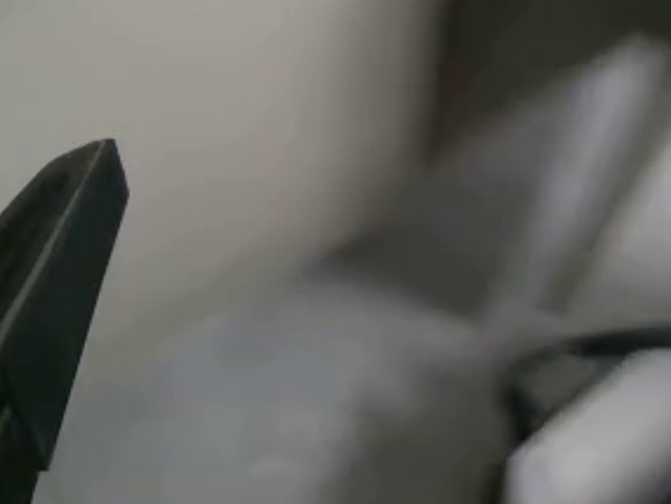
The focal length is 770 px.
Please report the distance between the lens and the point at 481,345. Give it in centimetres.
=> 93 centimetres.
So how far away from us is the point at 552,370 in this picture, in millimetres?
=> 924 millimetres.
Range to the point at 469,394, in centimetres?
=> 91 centimetres.
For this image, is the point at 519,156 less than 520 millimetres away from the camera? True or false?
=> False.
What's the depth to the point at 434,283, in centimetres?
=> 96 centimetres.
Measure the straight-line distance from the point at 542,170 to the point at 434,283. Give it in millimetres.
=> 221 millimetres.
